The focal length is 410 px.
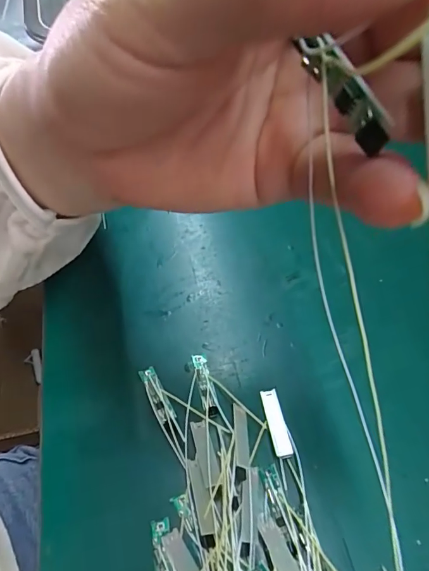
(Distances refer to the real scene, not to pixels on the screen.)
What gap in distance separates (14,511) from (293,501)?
245 mm

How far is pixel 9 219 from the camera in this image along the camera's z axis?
0.185 meters

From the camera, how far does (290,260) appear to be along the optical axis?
0.271 metres

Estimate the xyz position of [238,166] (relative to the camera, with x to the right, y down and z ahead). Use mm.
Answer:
(7, -35, 120)

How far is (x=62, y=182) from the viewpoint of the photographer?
150 mm

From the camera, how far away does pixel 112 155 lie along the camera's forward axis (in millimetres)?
117

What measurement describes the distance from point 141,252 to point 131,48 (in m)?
0.198

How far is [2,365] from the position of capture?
2.949ft

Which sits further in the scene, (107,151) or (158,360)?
(158,360)

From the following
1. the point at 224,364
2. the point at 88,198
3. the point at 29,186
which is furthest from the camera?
the point at 224,364

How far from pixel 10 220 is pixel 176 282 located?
10.6 cm

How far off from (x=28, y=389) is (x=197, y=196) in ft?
3.077

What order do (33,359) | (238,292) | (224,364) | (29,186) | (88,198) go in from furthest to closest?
(33,359), (238,292), (224,364), (29,186), (88,198)

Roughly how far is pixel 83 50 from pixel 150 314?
174mm

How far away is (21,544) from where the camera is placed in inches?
11.67

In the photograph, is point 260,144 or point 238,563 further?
point 238,563

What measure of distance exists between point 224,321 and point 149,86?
17.2 cm

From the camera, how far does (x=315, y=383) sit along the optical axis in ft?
0.734

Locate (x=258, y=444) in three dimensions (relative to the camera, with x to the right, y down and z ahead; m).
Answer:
(0.022, 0.079, 0.202)

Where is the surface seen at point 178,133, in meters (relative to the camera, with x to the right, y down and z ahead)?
(-0.010, -0.042, 0.113)

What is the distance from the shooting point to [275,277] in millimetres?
264

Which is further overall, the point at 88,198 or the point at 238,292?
the point at 238,292

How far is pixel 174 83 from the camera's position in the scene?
0.088 meters
